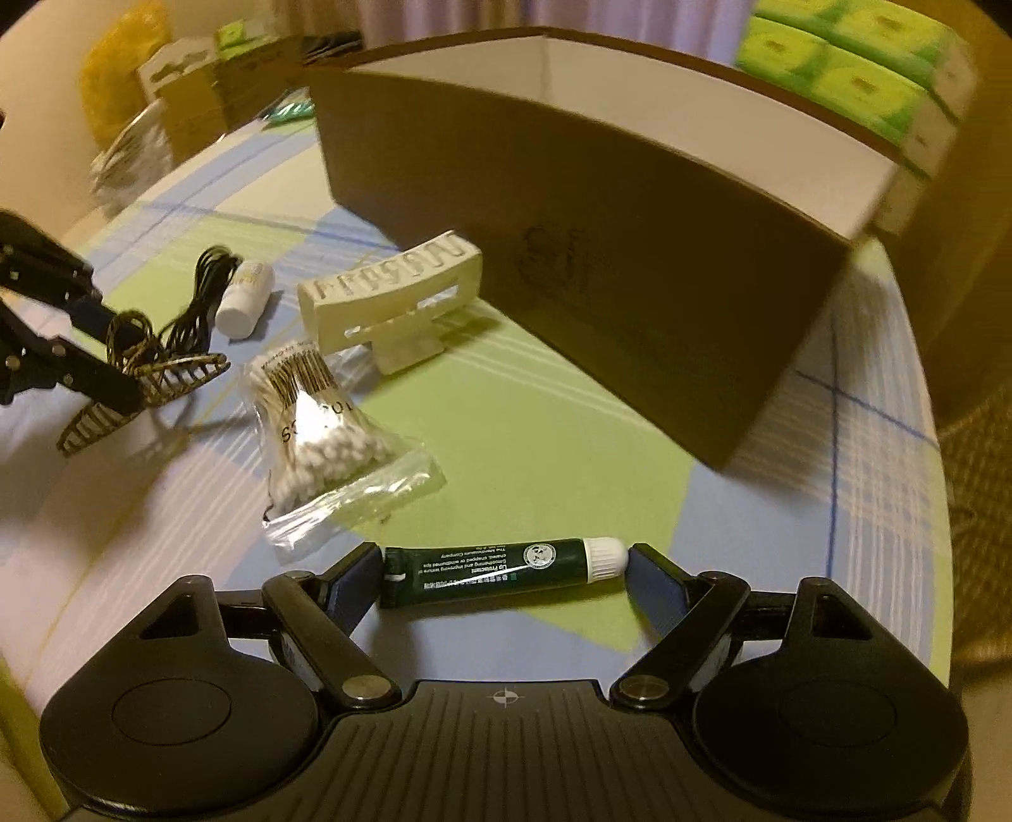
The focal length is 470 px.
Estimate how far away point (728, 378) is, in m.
0.153
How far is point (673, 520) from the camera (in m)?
0.176
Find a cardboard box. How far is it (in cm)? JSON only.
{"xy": [662, 212], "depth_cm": 13.1}
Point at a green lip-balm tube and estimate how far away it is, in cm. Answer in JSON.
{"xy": [416, 575], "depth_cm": 13.0}
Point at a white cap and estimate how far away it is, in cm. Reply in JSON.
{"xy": [606, 552], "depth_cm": 13.2}
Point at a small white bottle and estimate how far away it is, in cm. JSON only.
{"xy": [244, 301], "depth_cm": 22.3}
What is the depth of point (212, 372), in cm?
17.9
